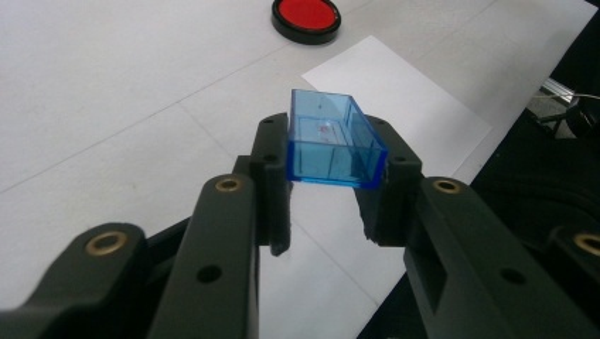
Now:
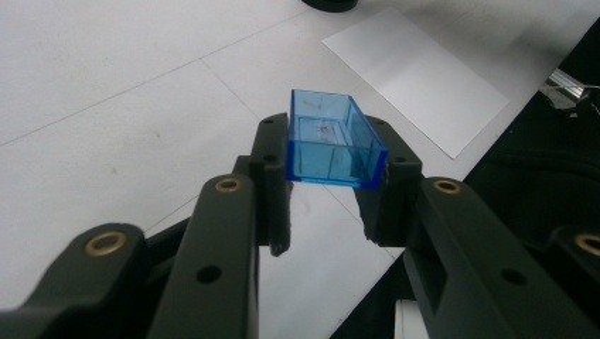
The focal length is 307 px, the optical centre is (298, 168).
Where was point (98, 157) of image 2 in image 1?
[71, 214]
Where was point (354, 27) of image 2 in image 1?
[334, 60]
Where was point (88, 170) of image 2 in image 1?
[60, 228]
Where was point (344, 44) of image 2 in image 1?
[324, 78]
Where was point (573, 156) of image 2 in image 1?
[559, 183]
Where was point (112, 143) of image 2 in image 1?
[86, 198]
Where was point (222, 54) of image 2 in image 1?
[201, 96]
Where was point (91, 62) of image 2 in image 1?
[66, 113]
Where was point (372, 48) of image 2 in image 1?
[353, 81]
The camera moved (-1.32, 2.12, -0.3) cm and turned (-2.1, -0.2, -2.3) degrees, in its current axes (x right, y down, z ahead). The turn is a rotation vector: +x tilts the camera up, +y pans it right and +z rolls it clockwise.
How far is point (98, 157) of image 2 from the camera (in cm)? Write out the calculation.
Match in image 1: (71, 214)
Lens distortion: small
With the camera's turn undone = (71, 214) rotated by (2.1, 0.2, 2.3) degrees = (72, 193)
Disparity in y = 193 - 157 = 36 px
Pixels from centre = 193 - 168 = 25 px
Depth = (focal length · move down - pixels from centre · move ahead) / disparity = (307 · 2.12 - 25 · (-0.3)) / 36 = (650.84 - (-7.5)) / 36 = 658.34 / 36 = 18.3 cm
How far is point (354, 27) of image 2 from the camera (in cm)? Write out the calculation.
Match in image 1: (334, 60)
Lens distortion: small
With the camera's turn undone = (334, 60) rotated by (2.1, 0.2, 2.3) degrees = (340, 49)
Disparity in y = 49 - 27 = 22 px
Pixels from centre = 49 - 168 = -119 px
Depth = (focal length · move down - pixels from centre · move ahead) / disparity = (307 · 2.12 - (-119) · (-0.3)) / 22 = (650.84 - 35.7) / 22 = 615.14 / 22 = 28.0 cm
